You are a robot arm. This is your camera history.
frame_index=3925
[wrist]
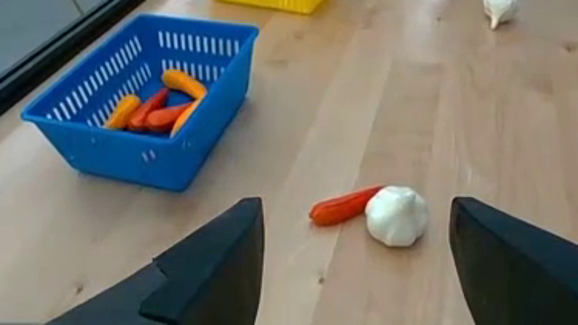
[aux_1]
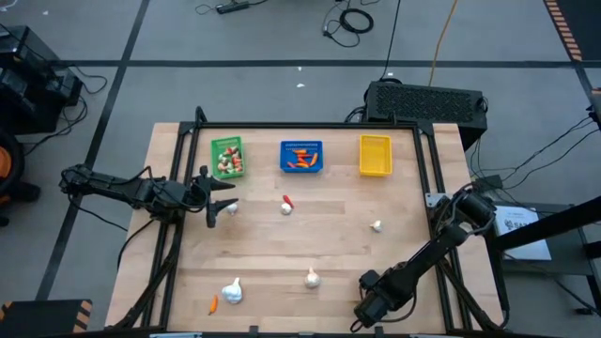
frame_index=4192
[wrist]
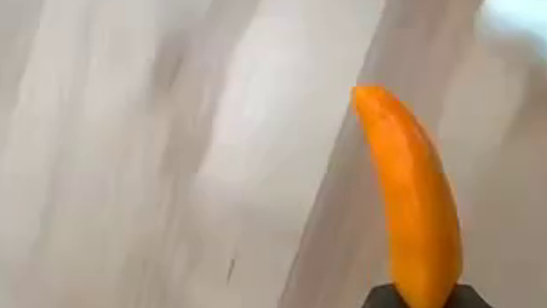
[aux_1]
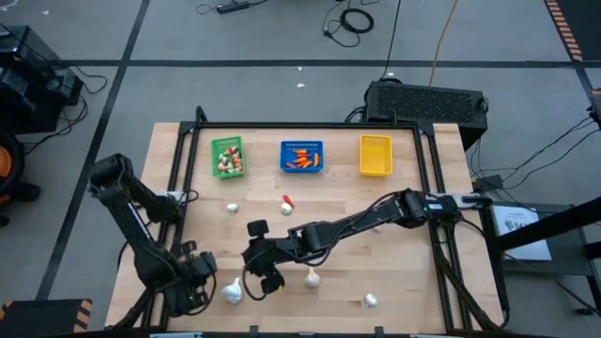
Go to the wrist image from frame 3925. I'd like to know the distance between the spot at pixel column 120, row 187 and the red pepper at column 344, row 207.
6.1 inches

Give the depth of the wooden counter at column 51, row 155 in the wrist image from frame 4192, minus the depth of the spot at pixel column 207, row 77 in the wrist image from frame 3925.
-9.7 inches

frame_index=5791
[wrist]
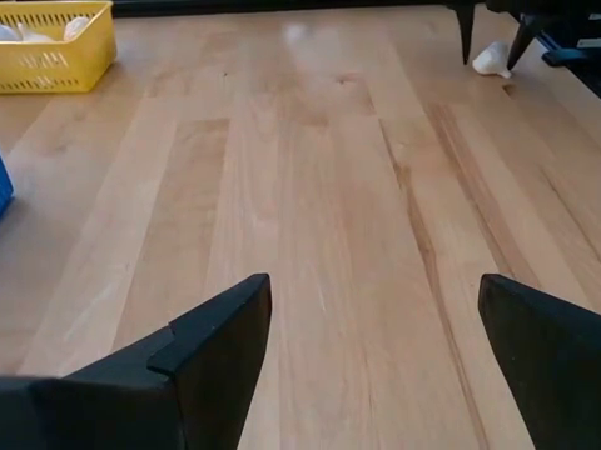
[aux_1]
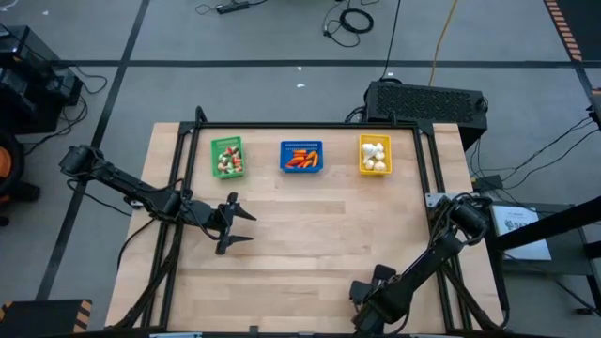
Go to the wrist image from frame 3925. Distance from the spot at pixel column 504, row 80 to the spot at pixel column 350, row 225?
8.6 inches

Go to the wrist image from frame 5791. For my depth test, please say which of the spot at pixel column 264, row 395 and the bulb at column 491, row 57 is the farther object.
The bulb at column 491, row 57

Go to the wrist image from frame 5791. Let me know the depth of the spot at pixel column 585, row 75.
16.5 inches

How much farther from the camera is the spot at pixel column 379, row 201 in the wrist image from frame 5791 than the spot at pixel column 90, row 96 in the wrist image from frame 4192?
4.6 inches

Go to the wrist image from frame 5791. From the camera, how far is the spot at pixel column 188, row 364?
2.5 inches

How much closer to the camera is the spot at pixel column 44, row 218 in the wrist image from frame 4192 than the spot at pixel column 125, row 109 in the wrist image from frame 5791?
9.1 inches

